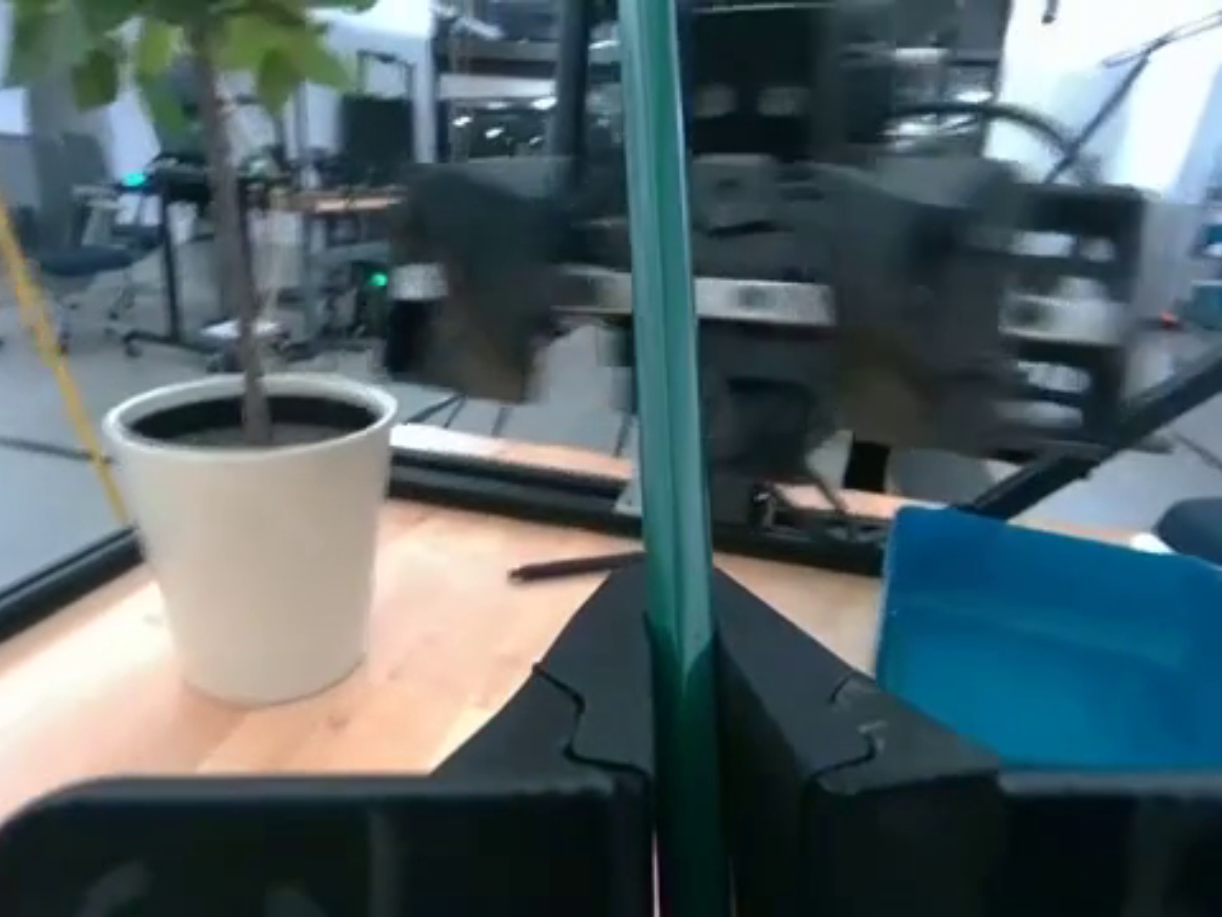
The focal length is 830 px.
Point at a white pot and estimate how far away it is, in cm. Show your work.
Location: (253, 518)
Opposite edges: (141, 538), (375, 538)
Size in pixels = 375 - 141 = 234 px
Physical size ≈ 10.4 cm
Depth = focal length · physical size / size in pixels = 830 · 10.4 / 234 = 36.9 cm
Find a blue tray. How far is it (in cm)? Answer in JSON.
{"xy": [1085, 650], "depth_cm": 51.4}
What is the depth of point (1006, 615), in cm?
53.6
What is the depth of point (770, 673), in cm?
7.5
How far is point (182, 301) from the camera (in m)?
4.620
